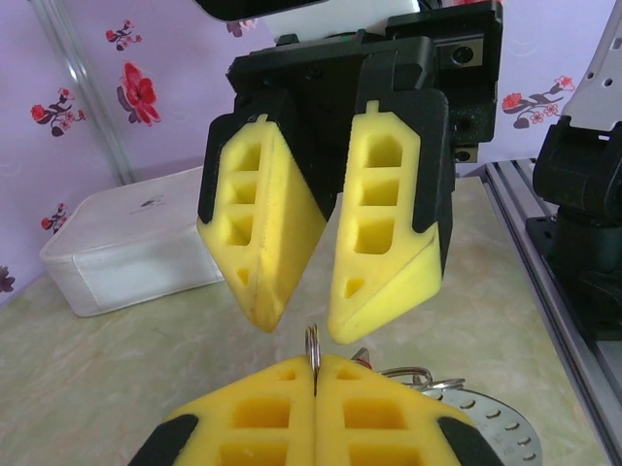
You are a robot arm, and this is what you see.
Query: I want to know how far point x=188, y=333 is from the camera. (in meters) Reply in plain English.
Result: Point x=188, y=333 sits 0.428 meters from the camera.
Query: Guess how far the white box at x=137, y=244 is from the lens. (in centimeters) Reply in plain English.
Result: The white box at x=137, y=244 has a depth from the camera of 46.0 centimeters.
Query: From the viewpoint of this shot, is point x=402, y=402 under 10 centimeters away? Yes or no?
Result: yes
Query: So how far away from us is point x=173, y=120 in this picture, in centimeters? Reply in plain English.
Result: Point x=173, y=120 has a depth from the camera of 75.9 centimeters.
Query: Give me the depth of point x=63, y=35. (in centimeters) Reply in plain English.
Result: In this image, the depth of point x=63, y=35 is roughly 69.6 centimeters.
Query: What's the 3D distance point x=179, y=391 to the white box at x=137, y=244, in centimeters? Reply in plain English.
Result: The real-world distance between point x=179, y=391 and the white box at x=137, y=244 is approximately 19.0 centimeters.
